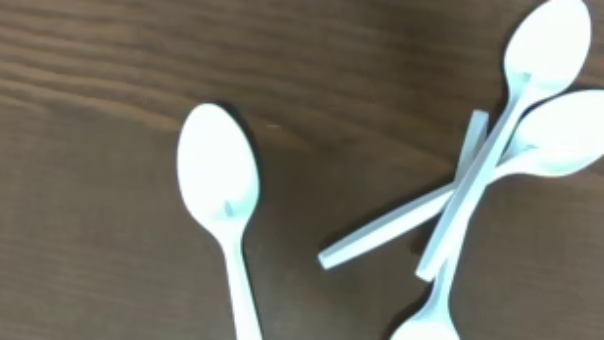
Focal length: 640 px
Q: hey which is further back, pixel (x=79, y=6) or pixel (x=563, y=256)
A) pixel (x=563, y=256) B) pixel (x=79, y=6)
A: B
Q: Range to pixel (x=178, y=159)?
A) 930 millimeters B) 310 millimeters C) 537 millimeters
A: B
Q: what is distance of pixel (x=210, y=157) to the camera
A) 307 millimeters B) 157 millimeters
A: A
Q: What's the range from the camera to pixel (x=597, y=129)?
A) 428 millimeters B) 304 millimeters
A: B
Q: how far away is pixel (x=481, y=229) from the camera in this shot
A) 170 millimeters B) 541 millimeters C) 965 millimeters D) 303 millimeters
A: D
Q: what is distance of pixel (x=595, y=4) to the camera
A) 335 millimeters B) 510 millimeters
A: A
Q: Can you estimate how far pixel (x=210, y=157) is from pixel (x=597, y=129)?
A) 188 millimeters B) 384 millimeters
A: A
